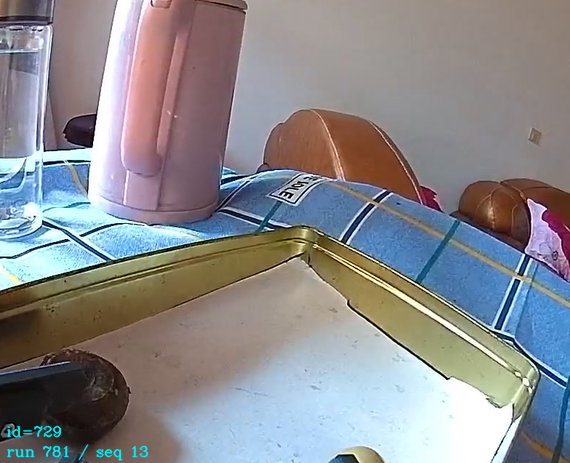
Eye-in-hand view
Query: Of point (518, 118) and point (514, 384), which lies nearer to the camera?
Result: point (514, 384)
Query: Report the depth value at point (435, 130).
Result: approximately 2.51 metres
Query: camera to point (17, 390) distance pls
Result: approximately 0.10 metres
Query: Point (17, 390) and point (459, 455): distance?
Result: approximately 0.21 metres
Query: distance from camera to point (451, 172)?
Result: approximately 2.60 metres
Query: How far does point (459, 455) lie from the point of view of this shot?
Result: approximately 0.20 metres
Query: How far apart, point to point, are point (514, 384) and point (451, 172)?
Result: approximately 2.57 metres
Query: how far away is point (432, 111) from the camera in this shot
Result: approximately 2.47 metres
